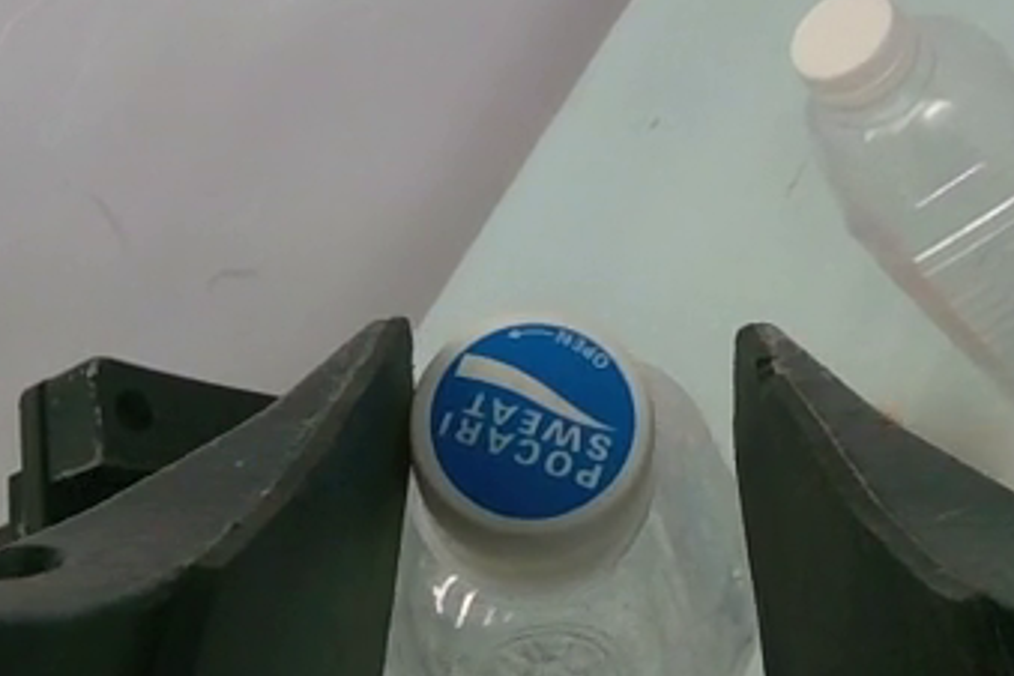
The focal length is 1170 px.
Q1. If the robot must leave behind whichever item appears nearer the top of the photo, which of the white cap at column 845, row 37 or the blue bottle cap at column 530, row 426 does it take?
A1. the blue bottle cap

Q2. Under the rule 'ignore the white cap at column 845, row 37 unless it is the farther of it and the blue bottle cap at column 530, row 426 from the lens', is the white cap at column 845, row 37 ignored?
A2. no

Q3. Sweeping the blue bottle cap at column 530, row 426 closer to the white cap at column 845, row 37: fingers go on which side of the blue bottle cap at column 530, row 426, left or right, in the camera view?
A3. left

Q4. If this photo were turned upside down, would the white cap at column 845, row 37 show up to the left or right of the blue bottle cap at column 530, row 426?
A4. left

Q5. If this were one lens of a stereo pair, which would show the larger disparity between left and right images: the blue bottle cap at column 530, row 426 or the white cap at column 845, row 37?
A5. the blue bottle cap

